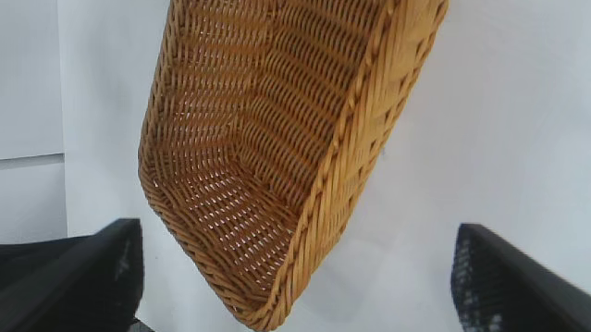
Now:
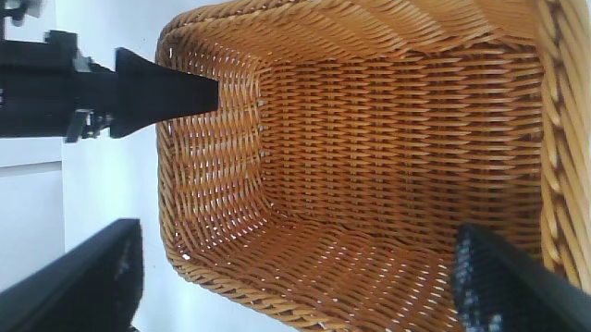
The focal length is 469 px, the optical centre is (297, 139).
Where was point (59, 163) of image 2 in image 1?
[62, 155]
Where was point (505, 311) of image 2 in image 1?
on the gripper
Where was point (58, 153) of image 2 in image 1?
[60, 145]
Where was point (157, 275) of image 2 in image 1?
[159, 266]
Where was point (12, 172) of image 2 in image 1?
[15, 164]
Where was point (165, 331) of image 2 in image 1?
[167, 322]
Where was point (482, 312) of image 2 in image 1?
on the gripper
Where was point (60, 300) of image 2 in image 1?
on the gripper
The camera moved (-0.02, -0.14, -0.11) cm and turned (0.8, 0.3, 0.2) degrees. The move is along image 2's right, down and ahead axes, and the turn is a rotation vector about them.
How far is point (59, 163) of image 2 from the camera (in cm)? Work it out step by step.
Match in image 1: (62, 155)
Lens distortion: small
Without the rotation = (62, 155) rotated by (-0.8, -0.3, -0.2) degrees = (59, 162)
Disparity in y = 162 - 163 = -1 px, too small to triangulate
Depth: about 81.3 cm
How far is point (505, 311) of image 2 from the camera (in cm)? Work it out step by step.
Match in image 1: it moves with the camera, so can't triangulate
Depth: about 9.6 cm
